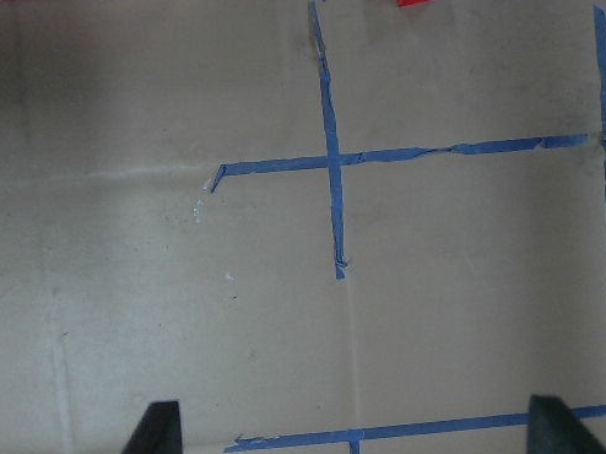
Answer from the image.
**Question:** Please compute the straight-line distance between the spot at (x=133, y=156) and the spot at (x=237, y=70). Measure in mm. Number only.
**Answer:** 114

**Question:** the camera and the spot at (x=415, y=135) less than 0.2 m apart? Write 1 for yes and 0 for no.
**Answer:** 0

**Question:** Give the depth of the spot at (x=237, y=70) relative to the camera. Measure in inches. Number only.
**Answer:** 19

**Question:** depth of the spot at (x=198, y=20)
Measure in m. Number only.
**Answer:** 0.47

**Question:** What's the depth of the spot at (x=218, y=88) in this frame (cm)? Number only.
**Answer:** 48

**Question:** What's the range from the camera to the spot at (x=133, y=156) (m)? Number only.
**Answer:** 0.48

